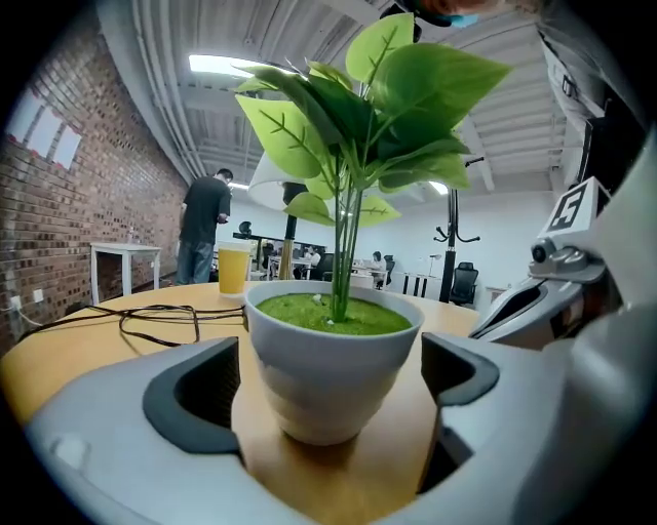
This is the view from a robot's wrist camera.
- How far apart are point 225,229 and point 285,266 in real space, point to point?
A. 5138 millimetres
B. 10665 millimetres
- A. 5138 millimetres
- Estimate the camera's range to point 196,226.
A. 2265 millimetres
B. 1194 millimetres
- B. 1194 millimetres
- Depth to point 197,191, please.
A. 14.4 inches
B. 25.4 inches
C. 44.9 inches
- C. 44.9 inches
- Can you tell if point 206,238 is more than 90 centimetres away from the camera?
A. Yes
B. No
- A. Yes
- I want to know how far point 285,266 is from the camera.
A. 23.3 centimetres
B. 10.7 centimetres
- A. 23.3 centimetres
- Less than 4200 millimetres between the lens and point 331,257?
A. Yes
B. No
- A. Yes
